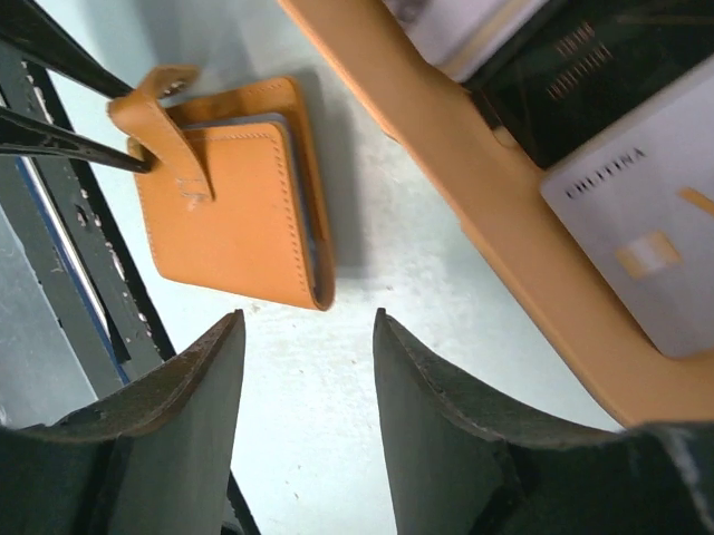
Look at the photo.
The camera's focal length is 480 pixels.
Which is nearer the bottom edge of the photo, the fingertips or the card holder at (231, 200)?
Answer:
The fingertips
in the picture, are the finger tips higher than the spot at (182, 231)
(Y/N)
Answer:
N
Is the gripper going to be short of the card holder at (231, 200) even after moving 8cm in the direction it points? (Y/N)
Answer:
N
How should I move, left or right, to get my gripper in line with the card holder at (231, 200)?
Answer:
Left
